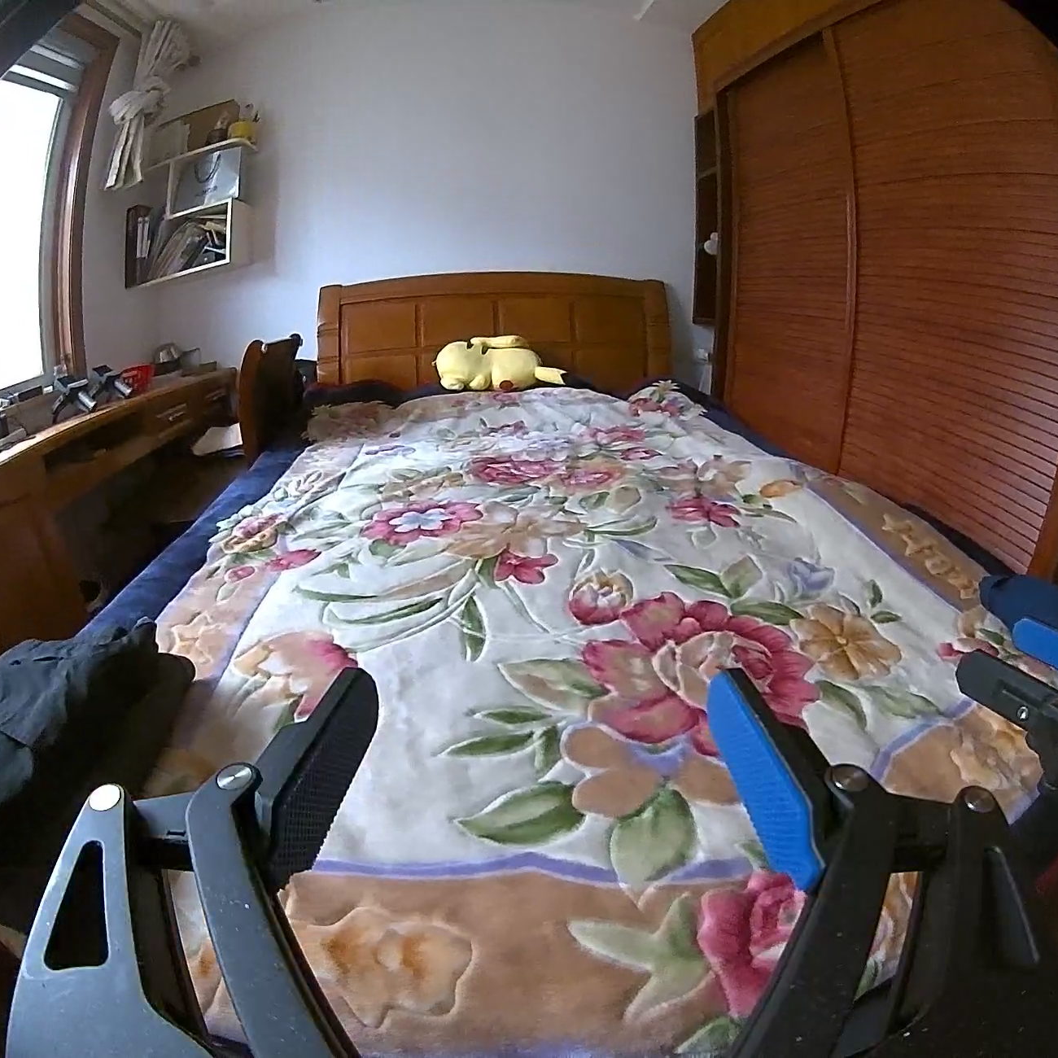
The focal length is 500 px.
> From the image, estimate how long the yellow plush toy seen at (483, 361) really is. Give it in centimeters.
36.4 centimeters
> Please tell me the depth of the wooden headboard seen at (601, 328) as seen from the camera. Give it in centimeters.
187.4 centimeters
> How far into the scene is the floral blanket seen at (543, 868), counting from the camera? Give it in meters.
0.293 meters
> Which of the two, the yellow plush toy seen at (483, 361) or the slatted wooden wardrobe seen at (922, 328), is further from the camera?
the yellow plush toy
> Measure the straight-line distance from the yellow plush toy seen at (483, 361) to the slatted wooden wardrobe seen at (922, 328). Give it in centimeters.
138.5 centimeters
